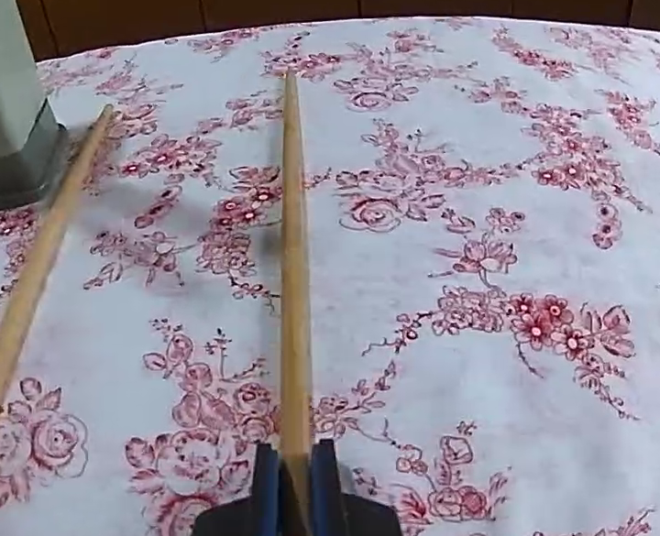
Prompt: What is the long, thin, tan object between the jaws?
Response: It is a wooden stick that looks like a chopstick.

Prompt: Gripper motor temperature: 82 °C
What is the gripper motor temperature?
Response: The gripper motor temperature is 82 °C.

Prompt: What's the depth to the spot at pixel column 157, row 136?
Response: 23.4 cm

Prompt: Which sits closer to the camera, the spot at pixel column 120, row 442 or the single chopstick seen at column 295, row 277, in this frame?
Response: the spot at pixel column 120, row 442

Prompt: what is distance of the spot at pixel column 336, row 398 to the camera
Response: 14.1 cm

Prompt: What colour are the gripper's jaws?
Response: The gripper's jaws are black and dark blue.

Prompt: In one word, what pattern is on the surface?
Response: Floral

